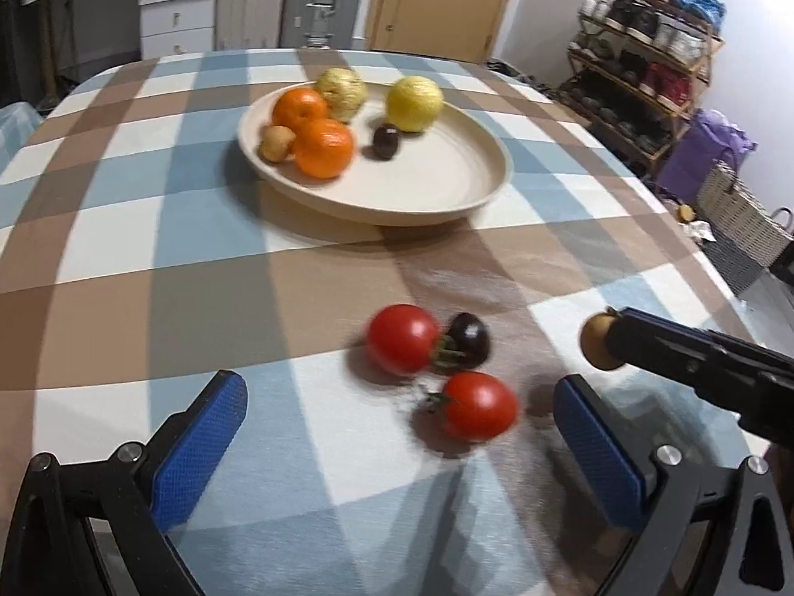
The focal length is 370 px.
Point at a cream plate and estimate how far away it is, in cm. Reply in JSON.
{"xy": [446, 171], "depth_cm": 27.5}
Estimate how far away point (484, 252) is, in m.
0.225
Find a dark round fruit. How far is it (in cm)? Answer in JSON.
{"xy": [386, 139], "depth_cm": 25.6}
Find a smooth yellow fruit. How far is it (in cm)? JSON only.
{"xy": [416, 100], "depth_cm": 27.6}
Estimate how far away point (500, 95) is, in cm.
46.7
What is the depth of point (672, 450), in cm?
6.2
